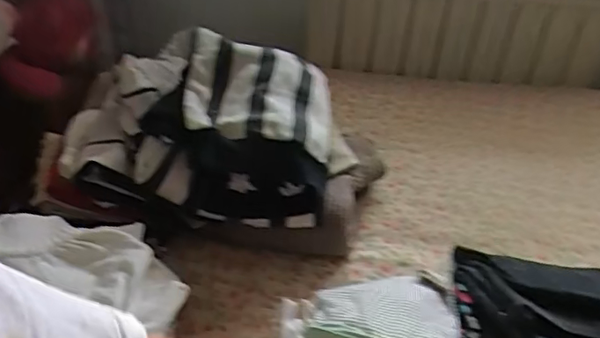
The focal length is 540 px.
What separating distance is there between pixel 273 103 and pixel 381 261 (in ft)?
0.943

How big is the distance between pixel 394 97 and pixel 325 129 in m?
0.411

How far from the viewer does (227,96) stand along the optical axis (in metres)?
0.732

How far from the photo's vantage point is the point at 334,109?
1.112m

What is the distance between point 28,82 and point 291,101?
0.507 meters

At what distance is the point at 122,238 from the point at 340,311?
0.262m

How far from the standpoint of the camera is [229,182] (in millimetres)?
705

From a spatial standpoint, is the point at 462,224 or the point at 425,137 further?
the point at 425,137

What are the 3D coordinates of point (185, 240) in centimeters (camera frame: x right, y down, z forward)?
(-16.2, 10.1, 76.8)

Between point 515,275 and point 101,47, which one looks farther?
point 101,47

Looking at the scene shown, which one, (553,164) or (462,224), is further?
(553,164)

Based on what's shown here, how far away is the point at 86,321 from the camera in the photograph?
0.281m

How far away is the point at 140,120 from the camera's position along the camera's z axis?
737mm

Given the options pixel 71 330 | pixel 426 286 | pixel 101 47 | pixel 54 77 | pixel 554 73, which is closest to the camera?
pixel 71 330

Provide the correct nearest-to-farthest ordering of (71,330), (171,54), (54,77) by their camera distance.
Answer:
(71,330)
(171,54)
(54,77)

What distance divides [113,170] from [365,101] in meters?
0.571

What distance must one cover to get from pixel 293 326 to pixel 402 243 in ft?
0.994

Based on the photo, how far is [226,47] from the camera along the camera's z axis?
29.48 inches

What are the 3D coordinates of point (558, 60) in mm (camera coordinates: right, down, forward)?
(586, -247, 1234)

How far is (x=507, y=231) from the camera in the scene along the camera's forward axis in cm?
89.4

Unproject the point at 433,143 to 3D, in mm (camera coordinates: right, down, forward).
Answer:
(259, -50, 1056)

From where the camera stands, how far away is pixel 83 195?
72.1 cm

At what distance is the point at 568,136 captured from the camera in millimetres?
1077
